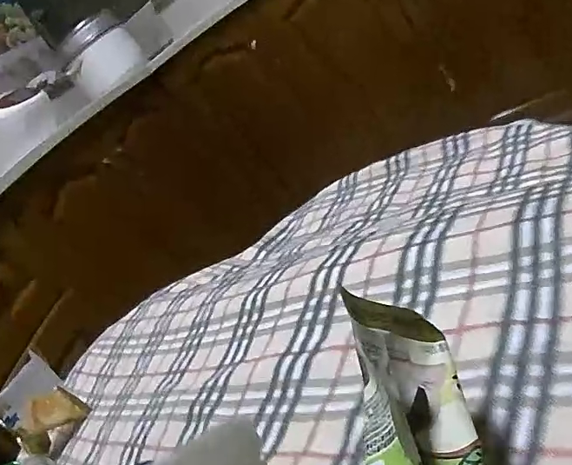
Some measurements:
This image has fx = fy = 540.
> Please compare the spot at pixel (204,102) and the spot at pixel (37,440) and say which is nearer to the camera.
Should be the spot at pixel (37,440).
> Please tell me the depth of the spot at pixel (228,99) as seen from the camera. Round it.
I'd say 1.5 m.
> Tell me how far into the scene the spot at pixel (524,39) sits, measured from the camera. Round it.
It's about 1.2 m away.
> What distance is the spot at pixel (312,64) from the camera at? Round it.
1.4 m.
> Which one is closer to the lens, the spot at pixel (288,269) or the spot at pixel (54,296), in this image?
Pretty sure it's the spot at pixel (288,269).
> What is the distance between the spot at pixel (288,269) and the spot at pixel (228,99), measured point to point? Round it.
About 1.2 m, straight-line.
